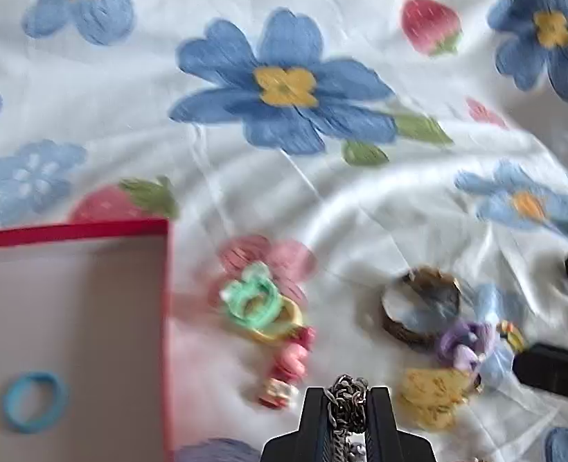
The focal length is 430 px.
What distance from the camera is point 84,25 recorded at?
1.354ft

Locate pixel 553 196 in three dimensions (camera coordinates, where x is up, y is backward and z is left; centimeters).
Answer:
(5.0, -42.7, -31.0)

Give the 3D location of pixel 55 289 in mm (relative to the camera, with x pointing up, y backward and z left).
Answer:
(-34, -259, 156)

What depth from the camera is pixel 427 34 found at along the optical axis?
604mm

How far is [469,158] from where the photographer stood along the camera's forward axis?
1.514 ft

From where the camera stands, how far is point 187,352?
0.805 feet

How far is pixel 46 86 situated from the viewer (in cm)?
42.1

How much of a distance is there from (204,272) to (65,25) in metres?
0.348

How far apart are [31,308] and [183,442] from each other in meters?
0.140

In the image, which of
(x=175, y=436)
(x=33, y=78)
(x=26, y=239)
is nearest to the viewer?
(x=175, y=436)

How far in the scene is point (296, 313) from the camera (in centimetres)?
27.6

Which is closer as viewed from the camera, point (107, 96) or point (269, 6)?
point (107, 96)

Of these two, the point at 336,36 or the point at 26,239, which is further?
the point at 336,36

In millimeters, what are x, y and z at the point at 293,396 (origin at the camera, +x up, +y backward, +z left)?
(-91, -224, -4)

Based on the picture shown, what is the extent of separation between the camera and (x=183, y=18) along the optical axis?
1.544ft

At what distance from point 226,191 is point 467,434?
0.878 feet

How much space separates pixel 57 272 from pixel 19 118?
0.821 ft

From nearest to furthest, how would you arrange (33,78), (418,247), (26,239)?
(26,239), (418,247), (33,78)

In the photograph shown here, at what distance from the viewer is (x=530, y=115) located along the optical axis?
636 mm

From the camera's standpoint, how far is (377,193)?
0.384m

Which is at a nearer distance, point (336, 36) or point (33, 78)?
point (33, 78)

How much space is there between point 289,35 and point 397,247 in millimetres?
361

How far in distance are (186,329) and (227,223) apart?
10.7 cm
